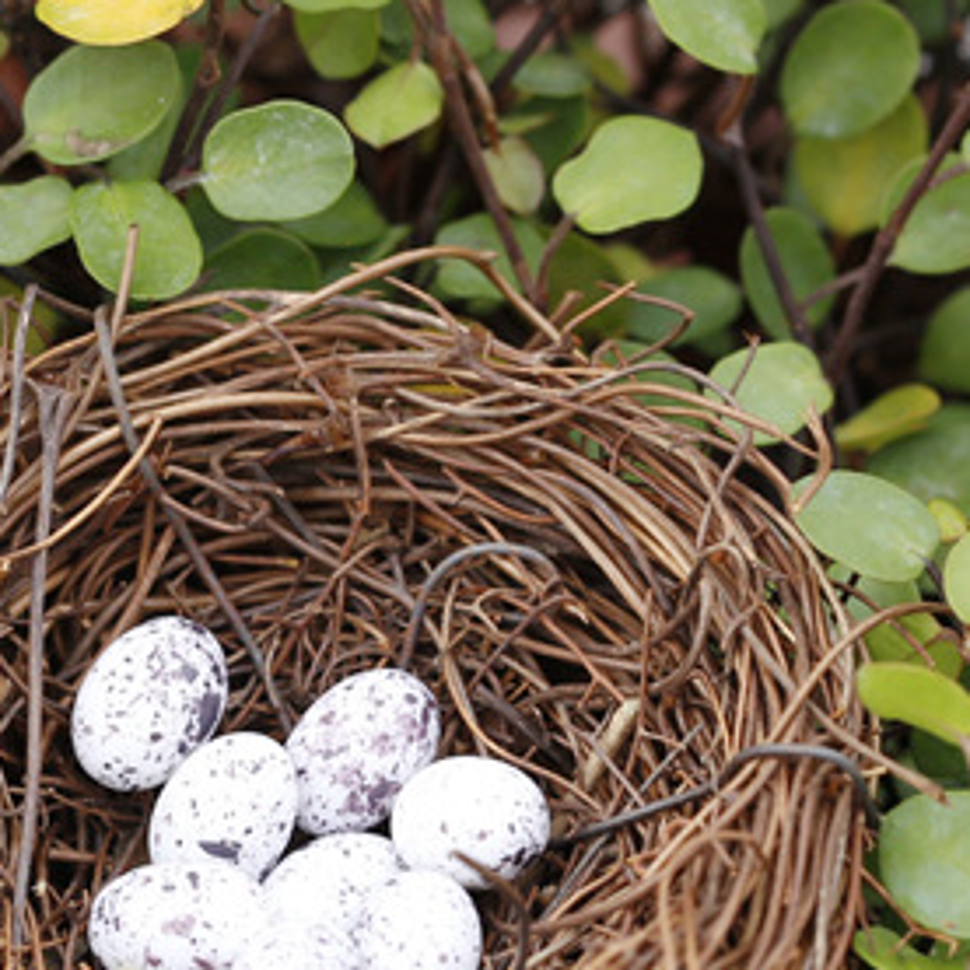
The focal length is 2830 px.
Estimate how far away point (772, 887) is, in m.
0.27
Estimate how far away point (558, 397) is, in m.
0.30
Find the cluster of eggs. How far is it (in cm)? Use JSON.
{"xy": [316, 887], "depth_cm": 30.8}
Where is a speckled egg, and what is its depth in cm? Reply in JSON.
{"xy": [176, 922], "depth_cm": 29.9}
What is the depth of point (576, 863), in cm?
30.5
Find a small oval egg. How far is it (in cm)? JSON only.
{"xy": [148, 705], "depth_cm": 31.2}
